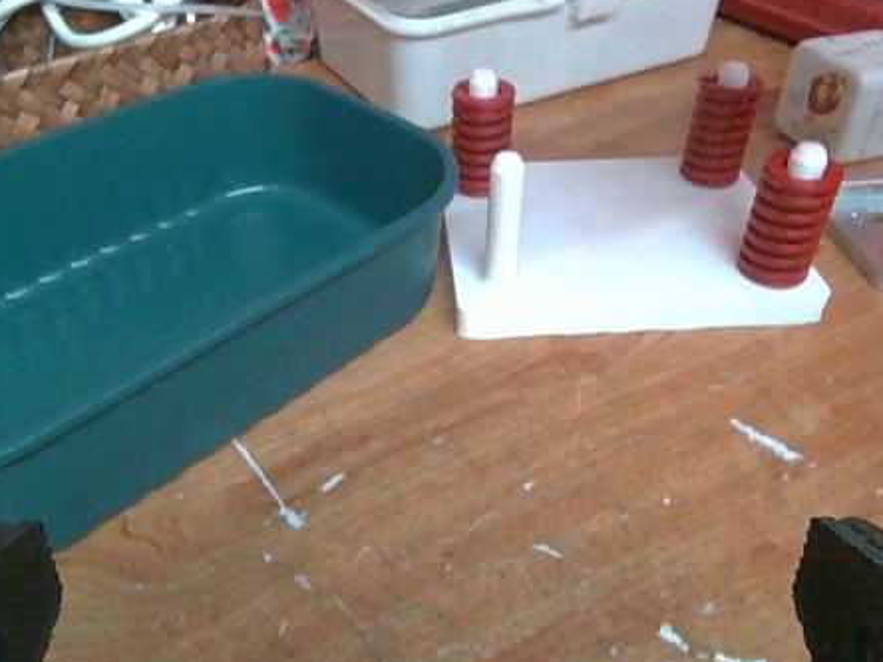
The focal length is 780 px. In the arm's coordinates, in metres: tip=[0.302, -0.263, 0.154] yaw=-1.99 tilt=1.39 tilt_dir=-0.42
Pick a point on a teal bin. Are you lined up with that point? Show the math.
Teal bin: pixel (32, 331)
Going straight down, the gripper lands: below the image
Error right in the image: about -0.169 m
Error up in the image: about 0.196 m
Image right, in the arm's axes = (cos(yaw), sin(yaw)) = (cos(-1.99), sin(-1.99)) = (-0.407, -0.913)
Image up, in the arm's axes = (-sin(yaw), cos(yaw)) = (0.913, -0.407)
Move = error right * image right + error up * image up = -0.169 * (-0.407, -0.913) + 0.196 * (0.913, -0.407) = (0.248, 0.075) m
New position = tip + move = (0.302, -0.263) + (0.248, 0.075) = (0.550, -0.188) m
Length of the move = sqrt(0.248^2 + 0.075^2) = 0.259 m
Lined up (within 0.02 m)? 0.259 >= 0.02, so no
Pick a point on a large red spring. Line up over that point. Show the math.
Large red spring: pixel (482, 98)
Going straight down, the gripper lands: below the image
Error right in the image: about 0.025 m
Error up in the image: about 0.285 m
Image right, in the arm's axes = (cos(yaw), sin(yaw)) = (cos(-1.99), sin(-1.99)) = (-0.407, -0.913)
Image up, in the arm's axes = (-sin(yaw), cos(yaw)) = (0.913, -0.407)
Move = error right * image right + error up * image up = 0.025 * (-0.407, -0.913) + 0.285 * (0.913, -0.407) = (0.250, -0.139) m
New position = tip + move = (0.302, -0.263) + (0.250, -0.139) = (0.552, -0.402) m
Length of the move = sqrt(0.250^2 + (-0.139)^2) = 0.286 m
Lined up already (within 0.02 m)? 0.286 >= 0.02, so no
